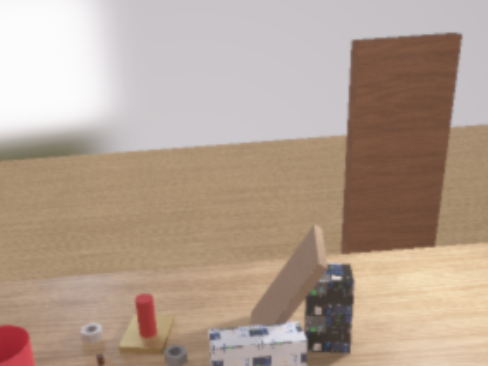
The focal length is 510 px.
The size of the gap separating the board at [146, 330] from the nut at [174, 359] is 1.0 cm.
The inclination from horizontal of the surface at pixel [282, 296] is 59 degrees.
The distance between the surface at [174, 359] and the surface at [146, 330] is 7.7 cm.
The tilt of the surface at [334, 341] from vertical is 0 degrees.
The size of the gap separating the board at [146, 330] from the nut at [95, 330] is 4.0 cm.
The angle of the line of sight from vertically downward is 72 degrees.
